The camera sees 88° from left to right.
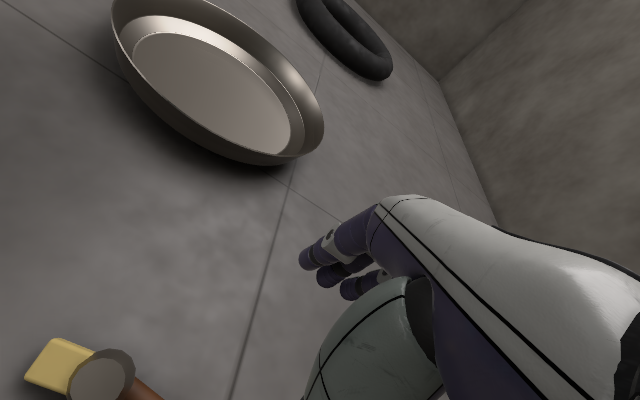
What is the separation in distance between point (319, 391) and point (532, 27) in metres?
2.586

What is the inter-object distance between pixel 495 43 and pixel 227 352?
8.559 ft

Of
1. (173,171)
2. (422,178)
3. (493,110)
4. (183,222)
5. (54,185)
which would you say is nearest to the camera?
(54,185)

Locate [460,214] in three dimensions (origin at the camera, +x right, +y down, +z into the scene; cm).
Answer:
(4.3, 0.4, 10.1)

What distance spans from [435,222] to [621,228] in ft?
4.423

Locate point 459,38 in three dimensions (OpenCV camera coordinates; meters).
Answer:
(1.026, -1.187, 2.439)

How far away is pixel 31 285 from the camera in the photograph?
1.066 feet

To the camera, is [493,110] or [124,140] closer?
[124,140]

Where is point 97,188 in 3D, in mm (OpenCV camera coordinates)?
(-282, -15, 421)

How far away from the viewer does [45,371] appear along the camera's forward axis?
27.9 centimetres

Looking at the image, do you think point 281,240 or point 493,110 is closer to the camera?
point 281,240

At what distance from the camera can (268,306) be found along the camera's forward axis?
1.581 ft

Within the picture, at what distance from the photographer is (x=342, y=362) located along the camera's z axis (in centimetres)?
8.1

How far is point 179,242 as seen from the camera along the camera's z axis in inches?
17.72

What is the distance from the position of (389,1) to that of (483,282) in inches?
106.65

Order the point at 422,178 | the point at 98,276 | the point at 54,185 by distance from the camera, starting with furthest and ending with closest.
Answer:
the point at 422,178
the point at 54,185
the point at 98,276

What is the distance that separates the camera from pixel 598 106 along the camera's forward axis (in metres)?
1.368

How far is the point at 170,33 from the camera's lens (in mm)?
700

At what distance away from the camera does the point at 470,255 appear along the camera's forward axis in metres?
0.073

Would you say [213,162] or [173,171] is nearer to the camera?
[173,171]

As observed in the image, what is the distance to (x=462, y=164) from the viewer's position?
1.663 m

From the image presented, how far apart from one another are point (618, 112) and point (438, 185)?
29.99 inches

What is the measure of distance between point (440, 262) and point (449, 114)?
234.3 cm
